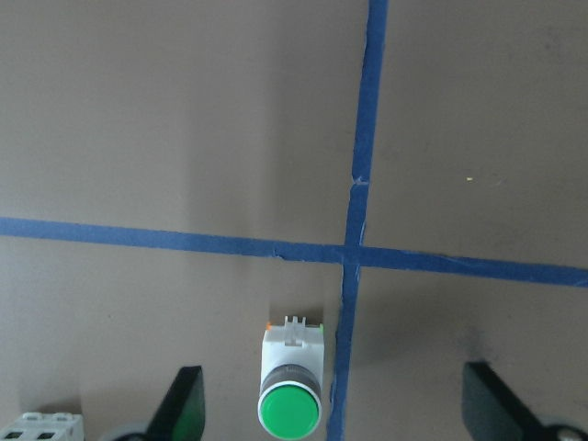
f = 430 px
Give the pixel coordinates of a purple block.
Not found.
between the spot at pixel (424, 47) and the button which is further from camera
The spot at pixel (424, 47).
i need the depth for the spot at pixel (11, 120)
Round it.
Around 9 inches.
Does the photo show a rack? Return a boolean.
False
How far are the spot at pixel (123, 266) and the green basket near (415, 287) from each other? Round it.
Not in this picture.
